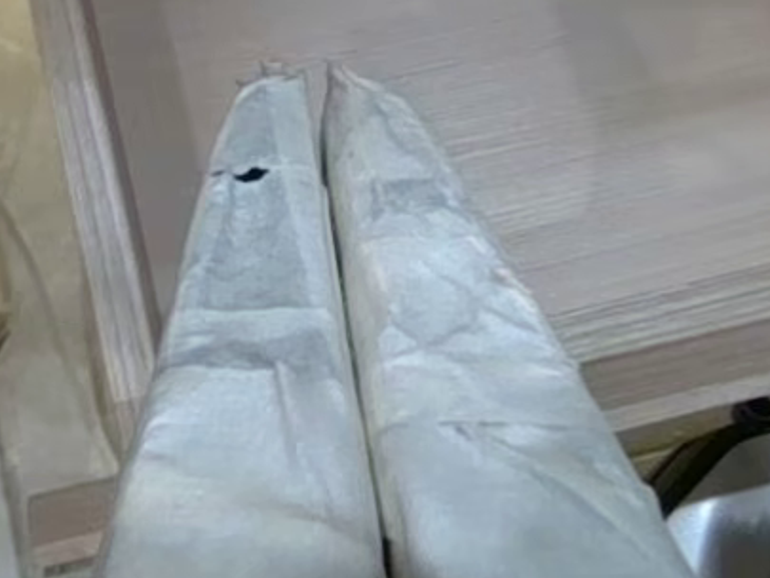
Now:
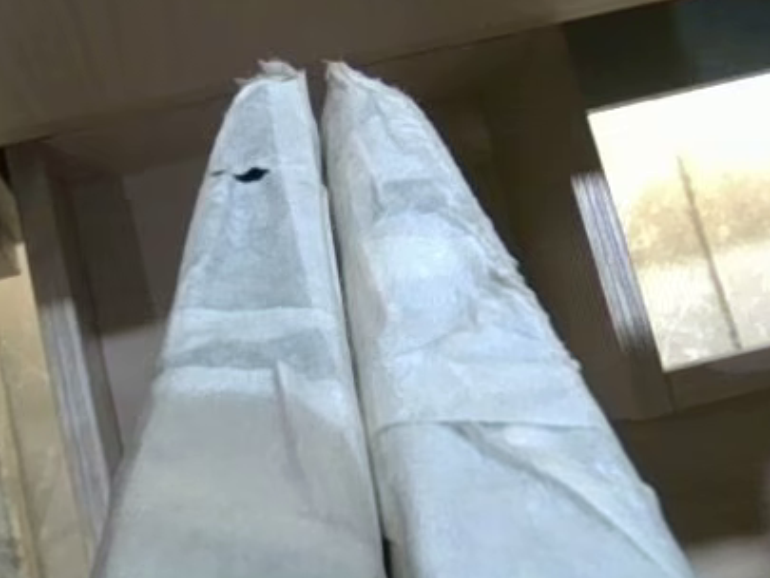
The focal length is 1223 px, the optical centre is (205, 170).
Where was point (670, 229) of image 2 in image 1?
out of view
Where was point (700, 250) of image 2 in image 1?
out of view
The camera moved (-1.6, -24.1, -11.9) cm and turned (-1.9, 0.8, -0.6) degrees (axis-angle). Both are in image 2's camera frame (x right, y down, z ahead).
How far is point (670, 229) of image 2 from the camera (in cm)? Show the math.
In image 1: out of view, so can't triangulate
Estimated depth ≈ 86.5 cm
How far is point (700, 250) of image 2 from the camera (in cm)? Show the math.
In image 1: out of view, so can't triangulate
Estimated depth ≈ 86.2 cm
